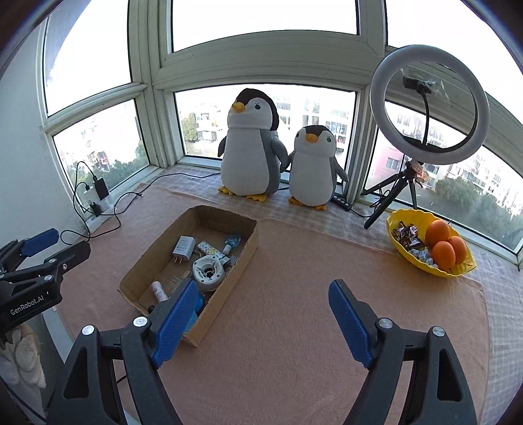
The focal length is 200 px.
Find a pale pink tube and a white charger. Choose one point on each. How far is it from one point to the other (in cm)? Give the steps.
Pale pink tube: at (159, 292), depth ≈ 31.9 cm
White charger: at (184, 247), depth ≈ 39.6 cm
Offset across the image ≈ 7.8 cm
Depth offset = 39.6 - 31.9 = 7.7 cm
Distance = sqrt(offset across the image^2 + depth offset^2) = sqrt(7.8^2 + 7.7^2) = 11.0 cm
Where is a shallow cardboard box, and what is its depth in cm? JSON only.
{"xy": [137, 271], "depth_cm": 32.5}
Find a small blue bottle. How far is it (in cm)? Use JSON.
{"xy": [232, 243], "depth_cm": 41.6}
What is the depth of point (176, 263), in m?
0.398
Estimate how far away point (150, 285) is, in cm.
35.3
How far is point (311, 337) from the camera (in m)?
0.286
